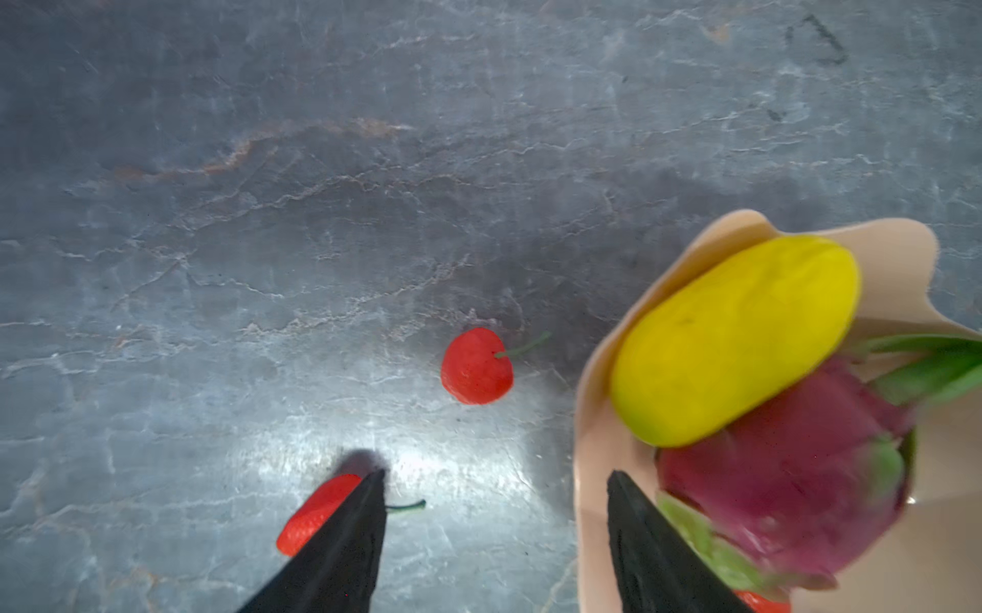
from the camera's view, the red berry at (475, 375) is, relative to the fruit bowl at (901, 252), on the left.
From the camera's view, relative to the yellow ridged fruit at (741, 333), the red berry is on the left.
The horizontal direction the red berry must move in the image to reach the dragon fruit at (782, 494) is right.
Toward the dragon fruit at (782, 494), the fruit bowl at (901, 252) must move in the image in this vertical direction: down.
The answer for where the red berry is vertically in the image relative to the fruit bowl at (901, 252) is down.
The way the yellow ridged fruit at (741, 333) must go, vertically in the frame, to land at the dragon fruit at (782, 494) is down.
